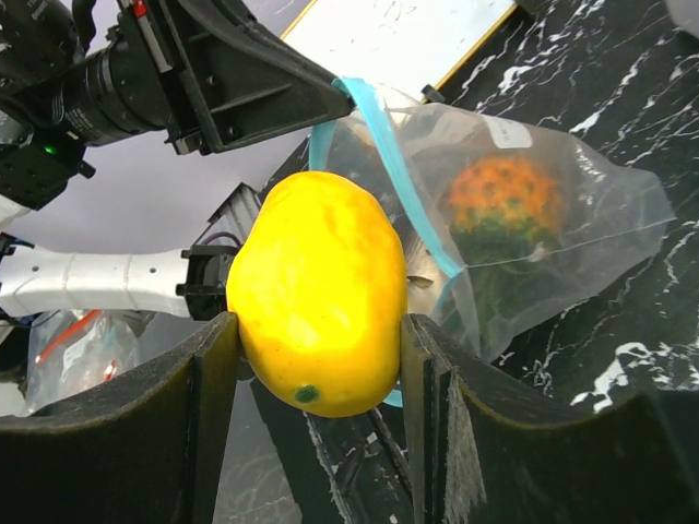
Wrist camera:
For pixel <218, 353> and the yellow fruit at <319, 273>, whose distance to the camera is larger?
the yellow fruit at <319, 273>
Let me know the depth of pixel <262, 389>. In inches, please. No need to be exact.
23 inches
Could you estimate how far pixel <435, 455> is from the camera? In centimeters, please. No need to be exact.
10 centimeters
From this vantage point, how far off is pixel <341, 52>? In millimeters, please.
608 millimeters
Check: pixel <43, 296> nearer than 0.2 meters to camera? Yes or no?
no
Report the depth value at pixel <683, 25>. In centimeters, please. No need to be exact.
43 centimeters
